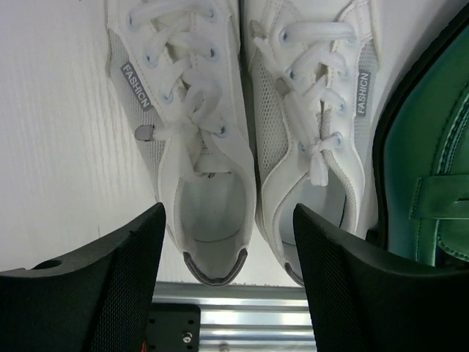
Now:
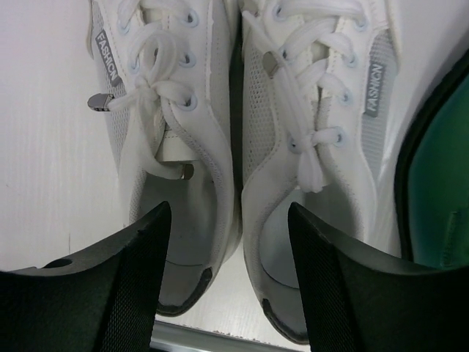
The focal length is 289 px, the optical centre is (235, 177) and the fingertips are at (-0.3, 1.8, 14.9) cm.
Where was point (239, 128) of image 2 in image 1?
[251, 127]
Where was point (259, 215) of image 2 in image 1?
[277, 205]
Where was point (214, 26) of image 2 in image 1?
[231, 54]
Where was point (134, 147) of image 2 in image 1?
[175, 165]
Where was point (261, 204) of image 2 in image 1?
[279, 197]
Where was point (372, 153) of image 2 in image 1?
[362, 145]
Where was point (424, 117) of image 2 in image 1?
[396, 102]
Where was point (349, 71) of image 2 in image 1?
[344, 83]
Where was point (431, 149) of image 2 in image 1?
[402, 127]
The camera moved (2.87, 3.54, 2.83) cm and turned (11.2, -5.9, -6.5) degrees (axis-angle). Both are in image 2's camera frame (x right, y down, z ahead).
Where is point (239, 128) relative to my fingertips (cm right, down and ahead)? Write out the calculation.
In image 1: (251, 127)
Lens distortion: small
Without the rotation = (251, 127) rotated by (-11.2, 5.9, 6.5) degrees = (283, 187)
Shift in y = 187 - 128 = 59 px
Pixels from centre = 187 - 177 = 10 px
Depth = (focal length * move down - pixels from centre * move ahead) / shift = (289 * 3.54 - 10 * 2.83) / 59 = (1023.06 - 28.3) / 59 = 994.76 / 59 = 16.9 cm
Right of the camera = (x - centre x) * depth / focal length = (239 - 235) * 16.9 / 289 = 0.2 cm
Down from the camera = (y - centre y) * depth / focal length = (128 - 177) * 16.9 / 289 = -2.9 cm
From the fingertips = (right, down, depth) - fingertips = (0.2, -2.9, 16.9) - (-0.3, 1.8, 14.9) = (0.5, -4.7, 2.0) cm
Is that point where the fingertips would close? no
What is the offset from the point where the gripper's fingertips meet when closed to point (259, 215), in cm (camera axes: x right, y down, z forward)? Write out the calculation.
In image 1: (277, 205)
Lens distortion: small
Without the rotation = (277, 205) rotated by (-11.2, 5.9, 6.5) degrees = (303, 272)
Shift in y = 272 - 215 = 57 px
Pixels from centre = 272 - 177 = 95 px
Depth = (focal length * move down - pixels from centre * move ahead) / shift = (289 * 3.54 - 95 * 2.83) / 57 = (1023.06 - 268.85) / 57 = 754.21 / 57 = 13.2 cm
Right of the camera = (x - centre x) * depth / focal length = (259 - 235) * 13.2 / 289 = 1.1 cm
Down from the camera = (y - centre y) * depth / focal length = (215 - 177) * 13.2 / 289 = 1.7 cm
From the fingertips = (right, down, depth) - fingertips = (1.1, 1.7, 13.2) - (-0.3, 1.8, 14.9) = (1.4, -0.1, -1.7) cm
Is that point where the fingertips would close? maybe
